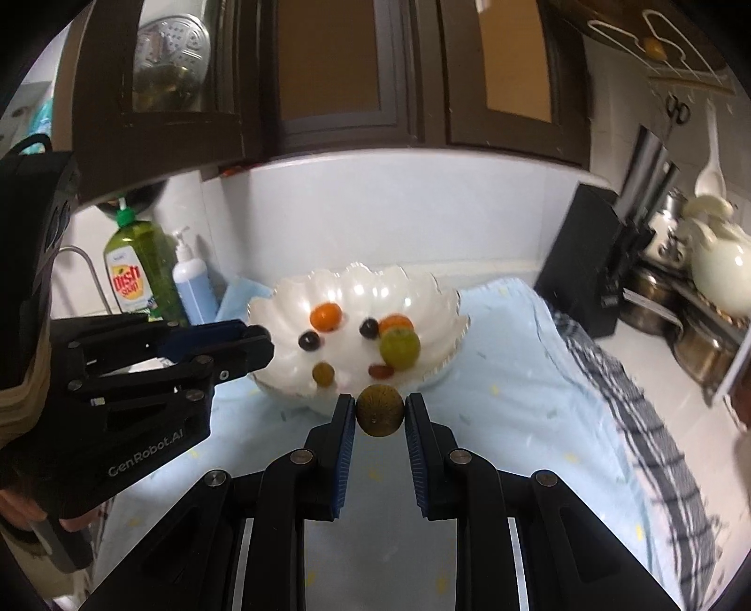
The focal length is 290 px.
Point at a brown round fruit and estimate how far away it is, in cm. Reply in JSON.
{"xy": [379, 412], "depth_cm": 11.7}
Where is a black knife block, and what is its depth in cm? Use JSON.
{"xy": [575, 283], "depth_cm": 37.3}
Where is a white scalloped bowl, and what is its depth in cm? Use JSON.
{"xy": [364, 293], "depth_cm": 44.5}
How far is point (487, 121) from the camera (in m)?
0.405
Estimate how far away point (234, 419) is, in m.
0.281
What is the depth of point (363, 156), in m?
0.375
